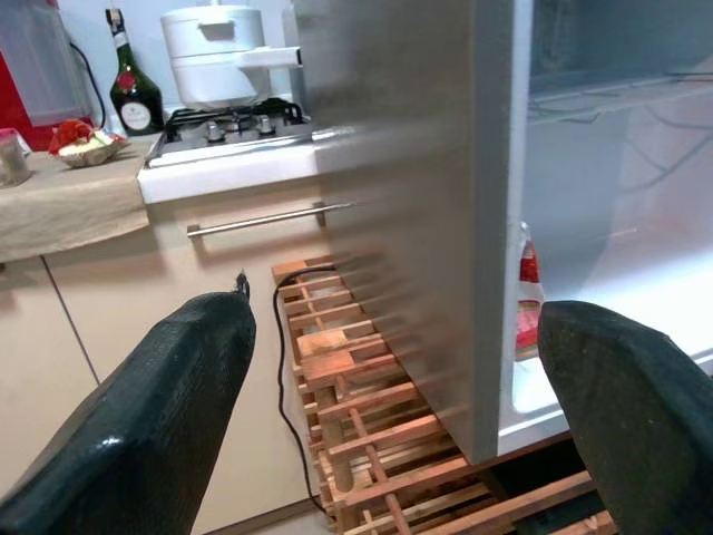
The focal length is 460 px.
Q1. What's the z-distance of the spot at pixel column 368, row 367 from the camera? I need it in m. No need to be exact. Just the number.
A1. 0.46

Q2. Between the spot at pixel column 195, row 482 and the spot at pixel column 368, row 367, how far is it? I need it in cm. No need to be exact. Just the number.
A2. 39

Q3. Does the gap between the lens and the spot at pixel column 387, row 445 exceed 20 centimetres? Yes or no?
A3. Yes.

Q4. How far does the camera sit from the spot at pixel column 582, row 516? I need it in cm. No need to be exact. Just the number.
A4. 31

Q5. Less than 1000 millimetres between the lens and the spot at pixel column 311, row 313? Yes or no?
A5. Yes.

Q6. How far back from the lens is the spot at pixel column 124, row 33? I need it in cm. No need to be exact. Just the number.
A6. 94

